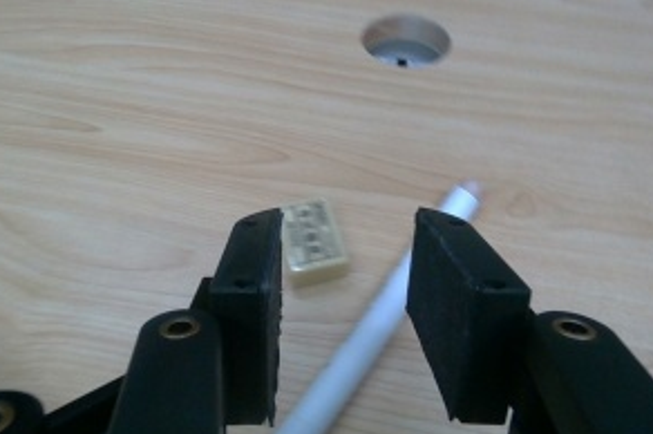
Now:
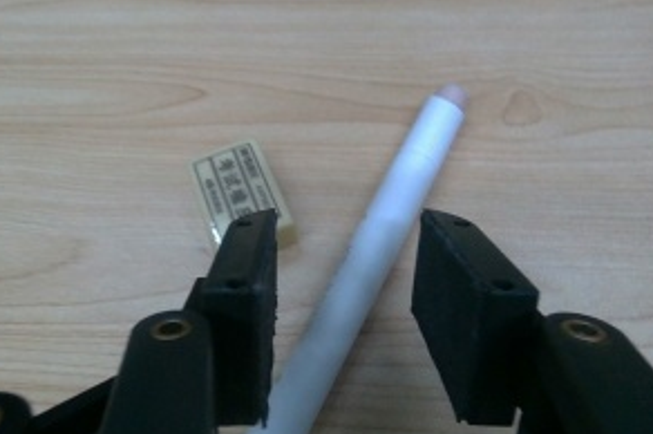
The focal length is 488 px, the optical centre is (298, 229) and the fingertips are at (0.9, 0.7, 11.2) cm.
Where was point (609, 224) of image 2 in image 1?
[573, 297]
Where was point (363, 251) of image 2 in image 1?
[395, 286]
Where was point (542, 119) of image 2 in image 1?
[536, 215]
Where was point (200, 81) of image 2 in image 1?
[285, 148]
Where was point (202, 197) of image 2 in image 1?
[283, 234]
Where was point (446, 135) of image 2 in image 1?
[463, 215]
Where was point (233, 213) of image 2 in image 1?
[307, 248]
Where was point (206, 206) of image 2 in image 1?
[287, 241]
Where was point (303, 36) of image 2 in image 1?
[366, 126]
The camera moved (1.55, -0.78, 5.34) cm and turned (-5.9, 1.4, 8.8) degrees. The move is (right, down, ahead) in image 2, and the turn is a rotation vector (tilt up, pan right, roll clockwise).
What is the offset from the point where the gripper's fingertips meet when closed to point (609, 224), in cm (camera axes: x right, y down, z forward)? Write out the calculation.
In image 1: (573, 297)
Lens distortion: small
With the camera's turn undone = (573, 297) rotated by (5.9, -1.4, -8.8) degrees = (560, 205)
Disparity in x = 560 - 609 = -49 px
Pixels from centre = 560 - 298 = 262 px
Depth = (focal length * move right - pixels from centre * move ahead) / disparity = (488 * 1.55 - 262 * 5.34) / (-49) = (756.4 - 1399.08) / (-49) = -642.68 / (-49) = 13.1 cm
Right of the camera = (x - centre x) * depth / focal length = (609 - 298) * 13.1 / 488 = 8.3 cm
Down from the camera = (y - centre y) * depth / focal length = (224 - 229) * 13.1 / 488 = -0.1 cm
Offset = (right, down, depth) - fingertips = (8.3, -0.1, 13.1) - (0.9, 0.7, 11.2) = (7.4, -0.8, 1.9) cm
Between the fingers? no
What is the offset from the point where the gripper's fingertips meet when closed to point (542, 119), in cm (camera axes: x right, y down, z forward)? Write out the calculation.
In image 1: (536, 215)
Lens distortion: small
With the camera's turn undone = (536, 215) rotated by (5.9, -1.4, -8.8) degrees = (515, 129)
Disparity in x = 515 - 542 = -27 px
Pixels from centre = 515 - 298 = 217 px
Depth = (focal length * move right - pixels from centre * move ahead) / disparity = (488 * 1.55 - 217 * 5.34) / (-27) = (756.4 - 1158.78) / (-27) = -402.38 / (-27) = 14.9 cm
Right of the camera = (x - centre x) * depth / focal length = (542 - 298) * 14.9 / 488 = 7.5 cm
Down from the camera = (y - centre y) * depth / focal length = (119 - 229) * 14.9 / 488 = -3.4 cm
Offset = (right, down, depth) - fingertips = (7.5, -3.4, 14.9) - (0.9, 0.7, 11.2) = (6.6, -4.1, 3.7) cm
Between the fingers? no
